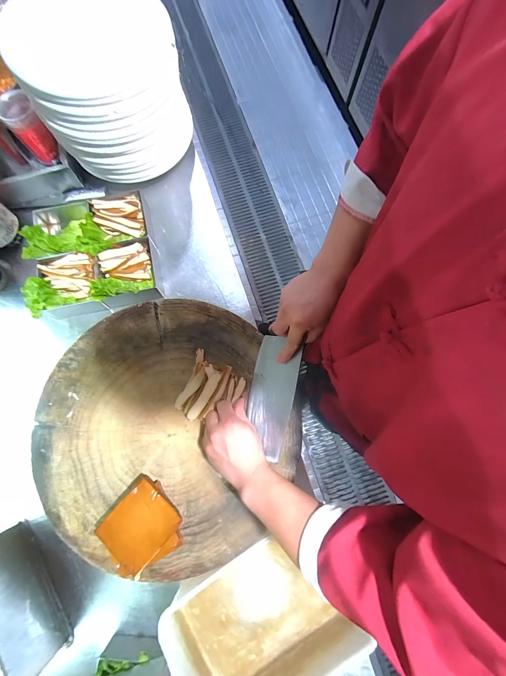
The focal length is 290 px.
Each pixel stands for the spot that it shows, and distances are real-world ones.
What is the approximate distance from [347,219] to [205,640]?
0.732m

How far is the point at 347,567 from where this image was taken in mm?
293

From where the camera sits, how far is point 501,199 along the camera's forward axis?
0.183 metres

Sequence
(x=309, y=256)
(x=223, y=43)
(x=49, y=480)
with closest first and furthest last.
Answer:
(x=49, y=480)
(x=309, y=256)
(x=223, y=43)

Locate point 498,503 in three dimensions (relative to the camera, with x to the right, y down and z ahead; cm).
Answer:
(17.1, 11.5, 20.9)

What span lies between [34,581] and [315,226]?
67.51 inches

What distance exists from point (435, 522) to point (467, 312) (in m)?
0.187

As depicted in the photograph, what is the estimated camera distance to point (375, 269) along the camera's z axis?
29.4 centimetres

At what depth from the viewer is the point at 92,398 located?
51.6cm

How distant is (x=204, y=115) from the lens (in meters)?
1.785

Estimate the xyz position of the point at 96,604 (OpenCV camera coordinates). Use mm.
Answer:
(-286, 484, 520)

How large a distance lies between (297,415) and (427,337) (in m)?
0.300

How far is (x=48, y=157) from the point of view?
2.313 ft

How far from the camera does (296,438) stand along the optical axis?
501 millimetres

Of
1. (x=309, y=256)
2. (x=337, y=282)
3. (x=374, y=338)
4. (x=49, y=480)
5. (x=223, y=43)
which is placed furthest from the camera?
(x=223, y=43)

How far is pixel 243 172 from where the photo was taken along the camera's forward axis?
5.640ft

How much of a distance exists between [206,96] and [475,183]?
7.297 ft

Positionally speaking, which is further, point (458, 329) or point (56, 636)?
point (56, 636)

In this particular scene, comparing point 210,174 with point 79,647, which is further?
point 210,174

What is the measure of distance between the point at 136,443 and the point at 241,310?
0.338m

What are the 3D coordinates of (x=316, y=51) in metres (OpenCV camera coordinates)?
(0.396, -1.818, 1.885)

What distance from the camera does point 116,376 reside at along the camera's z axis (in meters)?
0.527

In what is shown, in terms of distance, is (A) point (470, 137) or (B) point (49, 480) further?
(B) point (49, 480)
